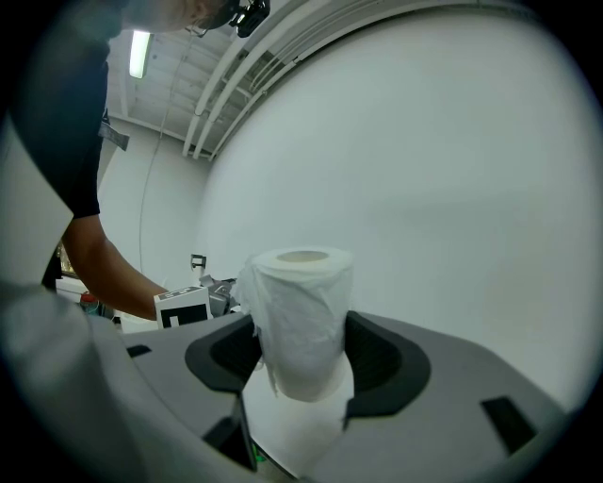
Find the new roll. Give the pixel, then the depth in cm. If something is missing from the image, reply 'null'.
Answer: x=301, y=312, 8 cm
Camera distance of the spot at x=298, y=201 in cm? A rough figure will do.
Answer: 41
